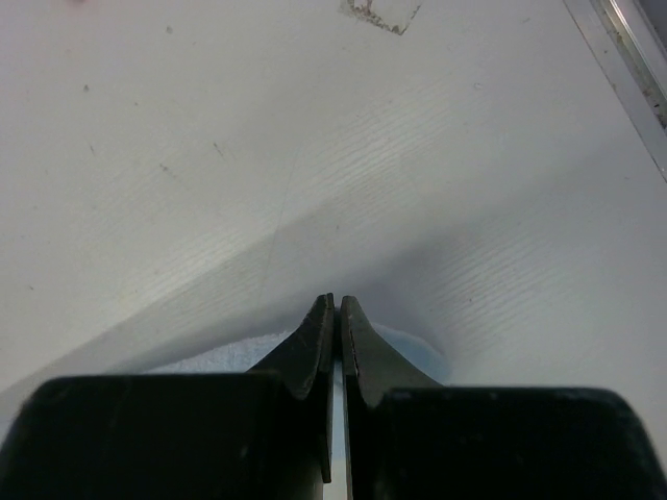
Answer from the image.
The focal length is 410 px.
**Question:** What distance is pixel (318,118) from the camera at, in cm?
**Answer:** The camera is 26.4 cm from pixel (318,118).

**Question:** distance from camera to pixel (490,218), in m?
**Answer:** 0.255 m or so.

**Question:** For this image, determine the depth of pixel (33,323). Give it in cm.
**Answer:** That's 32.5 cm.

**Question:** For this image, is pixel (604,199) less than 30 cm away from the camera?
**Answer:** Yes.

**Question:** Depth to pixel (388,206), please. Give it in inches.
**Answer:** About 10.4 in.

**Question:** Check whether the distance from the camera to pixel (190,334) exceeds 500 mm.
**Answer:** No.

